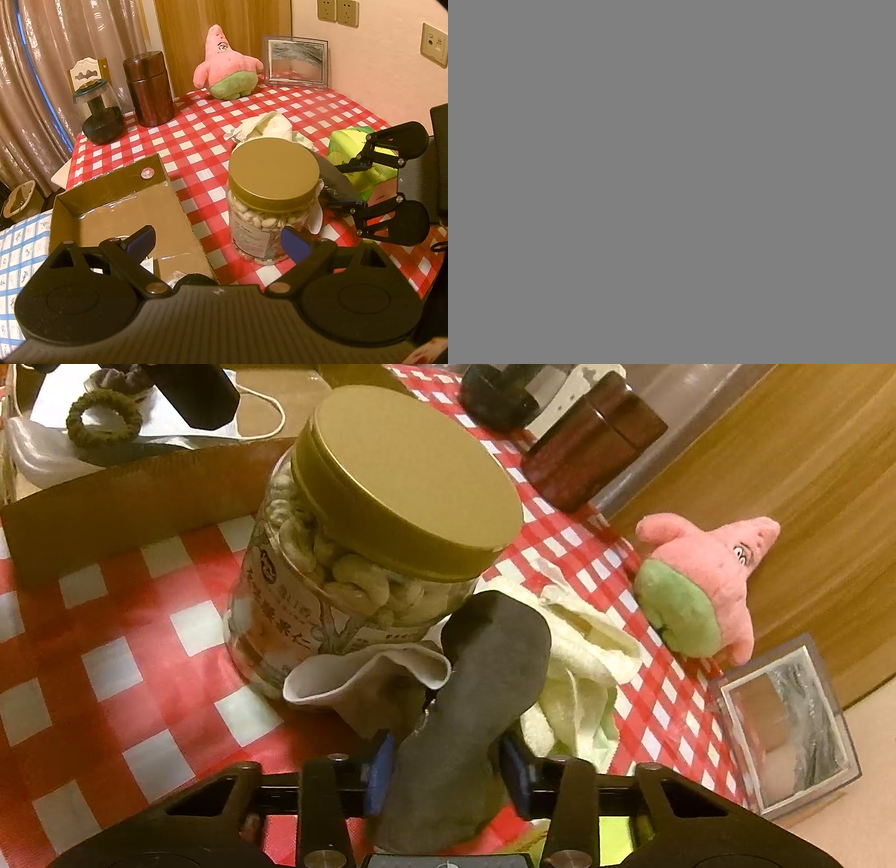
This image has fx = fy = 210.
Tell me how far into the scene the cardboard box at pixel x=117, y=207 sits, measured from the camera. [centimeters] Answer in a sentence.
In this image, the depth of the cardboard box at pixel x=117, y=207 is roughly 34.2 cm.
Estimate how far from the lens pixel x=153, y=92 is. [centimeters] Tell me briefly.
In camera coordinates, pixel x=153, y=92 has a depth of 47.9 cm.
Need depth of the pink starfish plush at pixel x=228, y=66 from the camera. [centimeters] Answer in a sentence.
In this image, the depth of the pink starfish plush at pixel x=228, y=66 is roughly 50.9 cm.
